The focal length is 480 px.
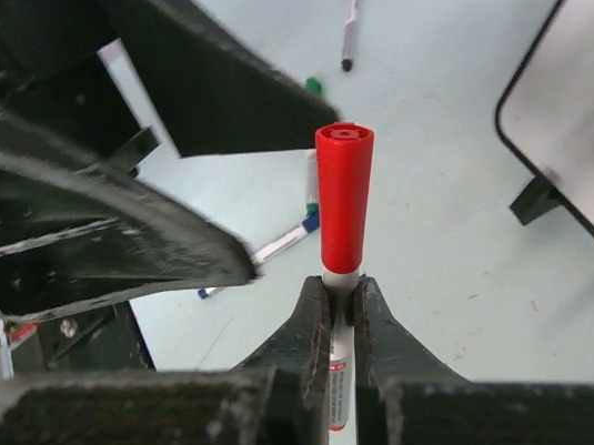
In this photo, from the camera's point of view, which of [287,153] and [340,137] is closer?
[340,137]

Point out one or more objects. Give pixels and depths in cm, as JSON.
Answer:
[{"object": "red-capped marker", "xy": [343, 196], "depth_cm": 10.5}]

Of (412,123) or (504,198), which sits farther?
(412,123)

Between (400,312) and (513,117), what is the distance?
15.0 centimetres

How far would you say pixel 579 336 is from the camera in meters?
0.258

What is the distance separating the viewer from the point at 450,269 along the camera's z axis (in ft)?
1.023

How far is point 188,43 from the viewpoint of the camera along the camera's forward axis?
0.170 m

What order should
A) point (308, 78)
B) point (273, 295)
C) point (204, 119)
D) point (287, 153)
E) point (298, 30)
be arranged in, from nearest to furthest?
point (204, 119) < point (273, 295) < point (287, 153) < point (308, 78) < point (298, 30)

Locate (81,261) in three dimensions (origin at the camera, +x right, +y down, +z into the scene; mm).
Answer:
(-60, 11, 141)

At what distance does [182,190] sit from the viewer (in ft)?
1.517

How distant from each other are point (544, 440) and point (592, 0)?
296 mm

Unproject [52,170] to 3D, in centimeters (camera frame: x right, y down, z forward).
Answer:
(-5.6, -1.2, 11.7)

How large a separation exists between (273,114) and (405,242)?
0.190m

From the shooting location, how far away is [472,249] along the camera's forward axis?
311 millimetres

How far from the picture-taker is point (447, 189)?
1.113 feet

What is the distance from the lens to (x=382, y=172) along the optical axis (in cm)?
37.1

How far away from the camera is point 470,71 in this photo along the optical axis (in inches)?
14.89
